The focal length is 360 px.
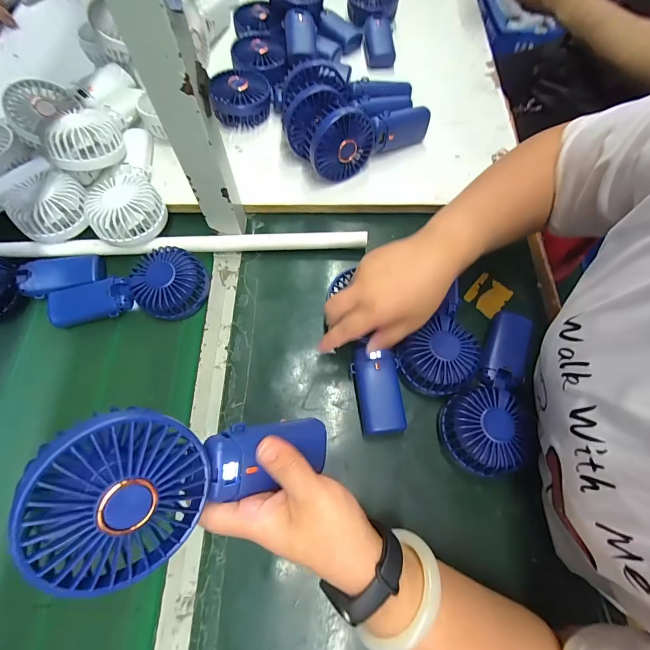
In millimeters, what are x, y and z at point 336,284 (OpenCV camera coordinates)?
(13, -46, 414)

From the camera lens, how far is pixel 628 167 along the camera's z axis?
0.269 metres

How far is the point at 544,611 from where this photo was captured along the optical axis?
319 millimetres

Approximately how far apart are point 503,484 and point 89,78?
2.637 feet

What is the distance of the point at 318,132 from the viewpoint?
16.83 inches

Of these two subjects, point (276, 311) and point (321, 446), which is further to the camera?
point (276, 311)

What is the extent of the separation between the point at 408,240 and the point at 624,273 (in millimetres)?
165

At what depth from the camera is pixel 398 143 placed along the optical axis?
50.0 centimetres

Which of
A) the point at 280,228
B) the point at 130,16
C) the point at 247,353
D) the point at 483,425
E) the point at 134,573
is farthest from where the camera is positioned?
the point at 280,228

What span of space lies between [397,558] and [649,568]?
14.0 centimetres

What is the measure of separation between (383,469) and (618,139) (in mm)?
351

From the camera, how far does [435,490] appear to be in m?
0.366

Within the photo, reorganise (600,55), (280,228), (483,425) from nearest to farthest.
(483,425) → (280,228) → (600,55)

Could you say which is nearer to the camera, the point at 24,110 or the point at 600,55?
the point at 24,110

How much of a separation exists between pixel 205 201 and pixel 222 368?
190 millimetres

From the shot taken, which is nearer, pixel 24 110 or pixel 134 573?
pixel 134 573

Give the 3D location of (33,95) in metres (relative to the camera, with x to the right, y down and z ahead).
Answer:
(-0.375, -0.296, 0.462)

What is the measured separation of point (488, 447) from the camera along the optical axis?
341mm

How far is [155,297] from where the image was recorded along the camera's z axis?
41.5 cm

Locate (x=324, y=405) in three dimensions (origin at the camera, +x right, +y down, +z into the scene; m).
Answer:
(-0.001, 0.089, 0.394)

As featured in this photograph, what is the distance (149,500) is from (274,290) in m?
0.302

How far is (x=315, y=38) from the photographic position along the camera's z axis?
21.61 inches

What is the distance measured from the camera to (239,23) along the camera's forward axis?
566mm
